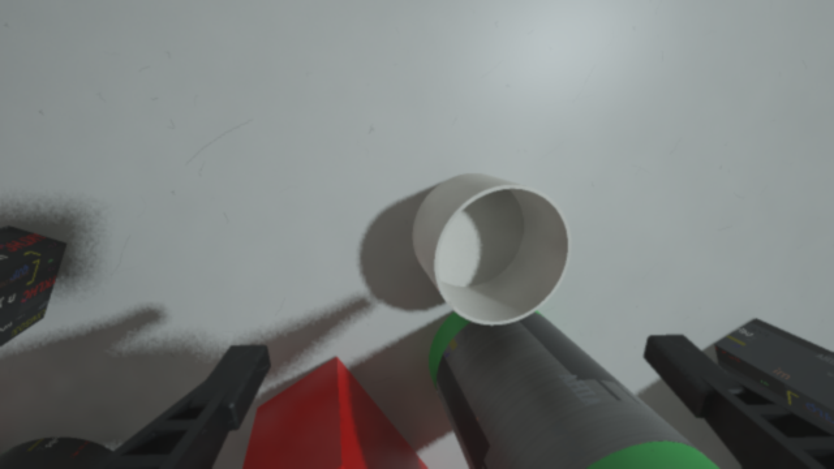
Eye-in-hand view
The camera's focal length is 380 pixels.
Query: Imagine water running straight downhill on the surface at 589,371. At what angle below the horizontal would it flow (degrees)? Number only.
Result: 90
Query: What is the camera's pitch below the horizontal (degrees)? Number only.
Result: 70
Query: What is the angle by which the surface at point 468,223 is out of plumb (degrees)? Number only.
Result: 90
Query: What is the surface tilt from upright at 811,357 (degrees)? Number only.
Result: 0
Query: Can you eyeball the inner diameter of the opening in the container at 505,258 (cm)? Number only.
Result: 5.3
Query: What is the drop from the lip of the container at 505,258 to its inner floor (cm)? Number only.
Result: 3.5
